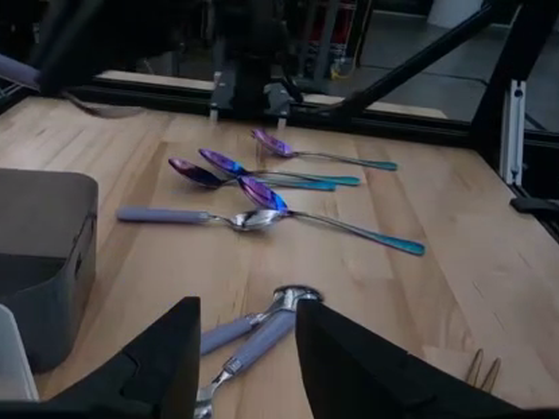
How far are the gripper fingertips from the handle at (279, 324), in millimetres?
236 mm
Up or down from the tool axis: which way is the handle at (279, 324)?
down
